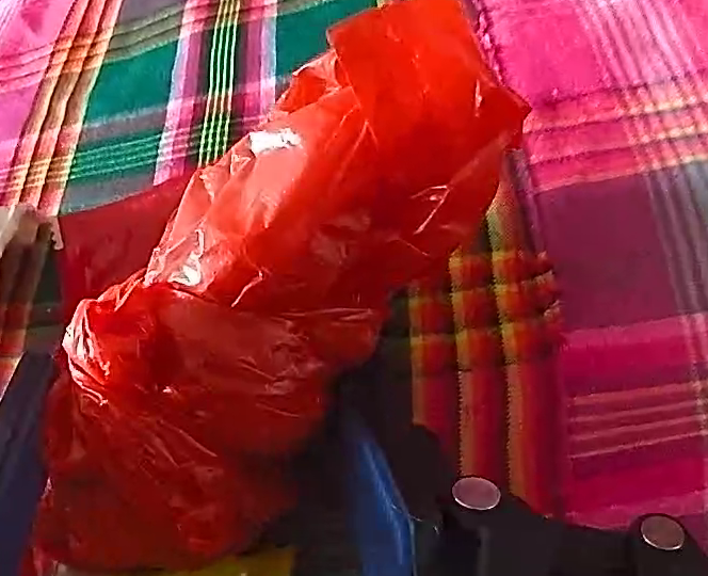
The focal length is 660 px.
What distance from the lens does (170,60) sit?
22.0 cm

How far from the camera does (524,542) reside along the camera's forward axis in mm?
78

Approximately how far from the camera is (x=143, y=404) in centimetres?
10.1

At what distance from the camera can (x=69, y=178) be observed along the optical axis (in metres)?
0.204

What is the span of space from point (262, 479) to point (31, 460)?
0.040 m

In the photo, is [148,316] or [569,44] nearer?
[148,316]

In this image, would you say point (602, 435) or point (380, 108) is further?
point (602, 435)

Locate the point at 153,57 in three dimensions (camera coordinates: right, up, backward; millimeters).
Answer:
(-73, 86, -224)

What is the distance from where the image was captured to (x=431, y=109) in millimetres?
90

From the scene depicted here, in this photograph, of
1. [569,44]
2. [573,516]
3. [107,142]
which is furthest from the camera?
[107,142]

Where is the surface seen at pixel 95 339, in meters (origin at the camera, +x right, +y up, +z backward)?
(-0.041, -0.009, -0.101)

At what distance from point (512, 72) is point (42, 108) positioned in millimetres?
177

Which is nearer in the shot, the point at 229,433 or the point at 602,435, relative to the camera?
the point at 229,433

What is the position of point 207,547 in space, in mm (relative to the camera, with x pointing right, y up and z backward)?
(-24, -47, -109)

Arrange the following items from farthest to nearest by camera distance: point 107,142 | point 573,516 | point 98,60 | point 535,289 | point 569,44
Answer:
point 98,60 → point 107,142 → point 569,44 → point 535,289 → point 573,516

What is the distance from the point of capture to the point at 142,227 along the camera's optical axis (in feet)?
0.576

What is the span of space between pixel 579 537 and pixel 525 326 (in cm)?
6.3

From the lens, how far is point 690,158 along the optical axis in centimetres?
14.7

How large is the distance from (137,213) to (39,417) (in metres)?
0.094

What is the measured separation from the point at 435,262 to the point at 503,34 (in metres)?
0.108

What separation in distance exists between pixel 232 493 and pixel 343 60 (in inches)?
2.88

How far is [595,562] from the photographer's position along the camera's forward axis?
3.14 inches

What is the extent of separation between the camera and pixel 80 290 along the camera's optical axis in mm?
174
